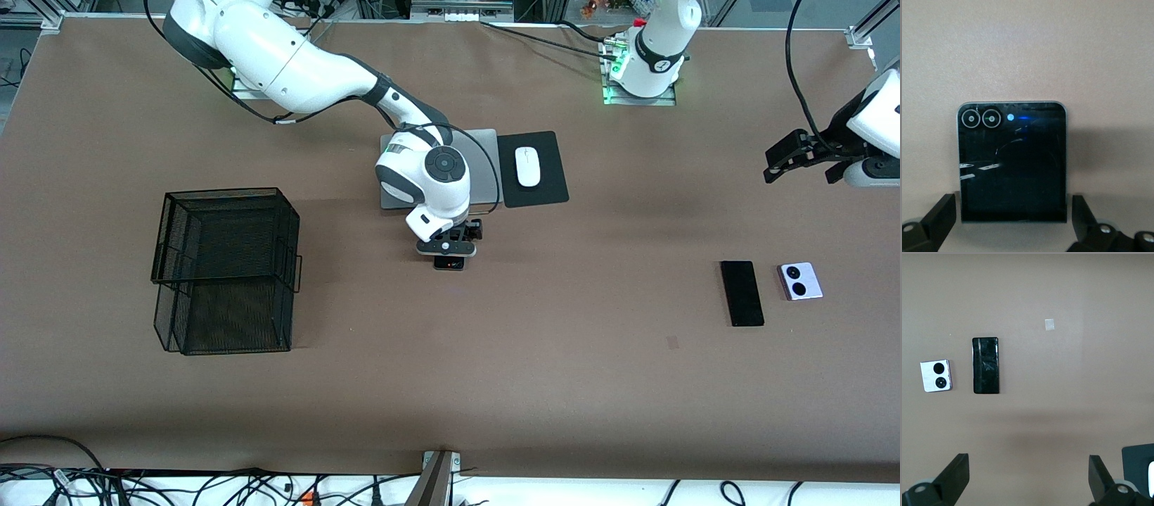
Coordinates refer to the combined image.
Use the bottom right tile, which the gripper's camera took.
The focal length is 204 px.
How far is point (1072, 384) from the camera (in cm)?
57.3
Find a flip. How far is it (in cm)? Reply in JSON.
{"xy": [936, 375], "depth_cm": 56.4}
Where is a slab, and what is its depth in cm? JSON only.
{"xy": [986, 365], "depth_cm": 56.7}
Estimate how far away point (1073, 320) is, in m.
0.558
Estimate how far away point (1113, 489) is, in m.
0.105
